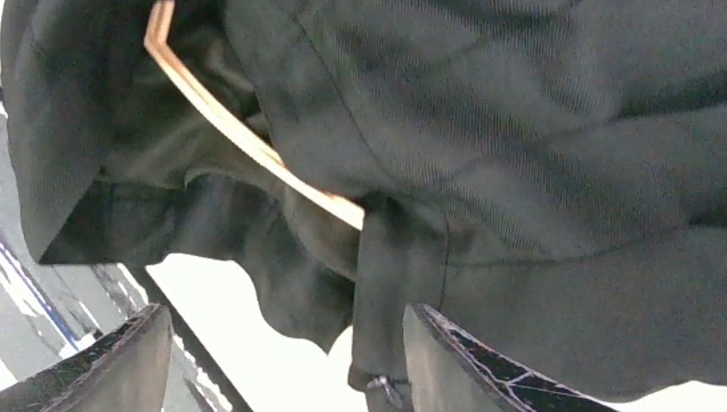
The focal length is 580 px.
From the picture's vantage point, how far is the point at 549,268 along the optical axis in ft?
0.728

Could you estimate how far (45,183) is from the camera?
202mm

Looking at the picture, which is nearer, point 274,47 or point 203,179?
point 274,47

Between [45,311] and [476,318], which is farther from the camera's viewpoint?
[45,311]

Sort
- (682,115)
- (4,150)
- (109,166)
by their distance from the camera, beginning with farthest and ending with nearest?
1. (4,150)
2. (109,166)
3. (682,115)

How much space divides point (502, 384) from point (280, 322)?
0.564 feet

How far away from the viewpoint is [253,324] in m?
0.285

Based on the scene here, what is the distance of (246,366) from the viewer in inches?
11.42

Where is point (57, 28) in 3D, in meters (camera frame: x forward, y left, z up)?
(0.184, 0.101, 0.059)

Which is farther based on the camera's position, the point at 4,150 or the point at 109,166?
the point at 4,150

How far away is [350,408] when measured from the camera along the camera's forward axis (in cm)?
28.4

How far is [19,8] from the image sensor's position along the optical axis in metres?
0.218

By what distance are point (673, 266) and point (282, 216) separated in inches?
5.98

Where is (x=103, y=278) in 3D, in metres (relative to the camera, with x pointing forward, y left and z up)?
(0.294, 0.140, -0.038)

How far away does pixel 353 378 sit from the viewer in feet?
0.809

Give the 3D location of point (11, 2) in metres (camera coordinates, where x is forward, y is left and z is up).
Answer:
(0.223, 0.143, 0.083)

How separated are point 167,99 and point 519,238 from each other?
0.526ft

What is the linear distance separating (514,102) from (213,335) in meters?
0.183

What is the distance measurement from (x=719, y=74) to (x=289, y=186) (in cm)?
15.5

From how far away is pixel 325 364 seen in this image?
282mm

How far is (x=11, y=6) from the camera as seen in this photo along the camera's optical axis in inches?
8.75

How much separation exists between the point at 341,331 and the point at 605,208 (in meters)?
0.117

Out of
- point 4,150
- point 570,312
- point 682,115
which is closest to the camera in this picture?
point 682,115
